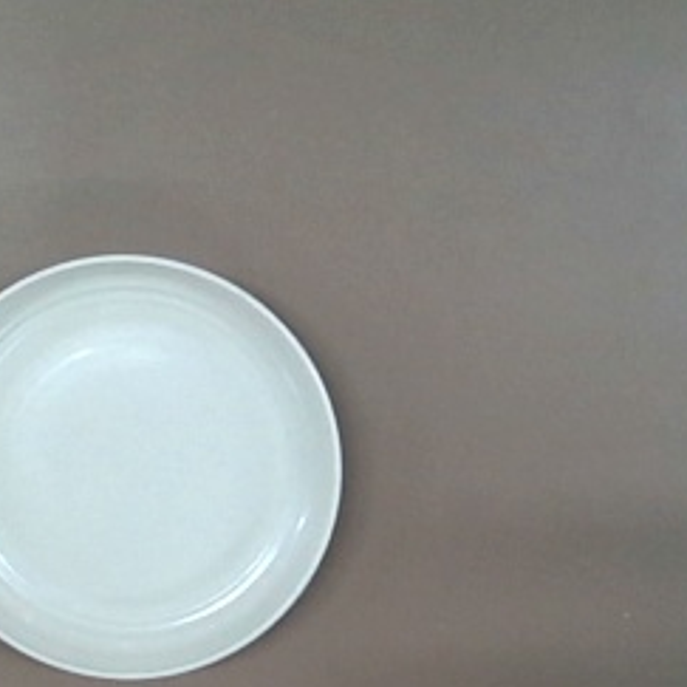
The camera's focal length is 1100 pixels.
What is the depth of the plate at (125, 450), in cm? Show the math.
Actual size ≈ 20.0 cm
Opposite edges: (125, 255), (125, 677)
Size in pixels = 677 − 255 = 422 px
Depth = focal length × actual size ÷ size in pixels = 1100 × 20.0 ÷ 422 = 52.1 cm
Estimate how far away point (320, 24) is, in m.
0.493
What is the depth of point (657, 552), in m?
0.541
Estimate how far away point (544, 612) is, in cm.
54.6
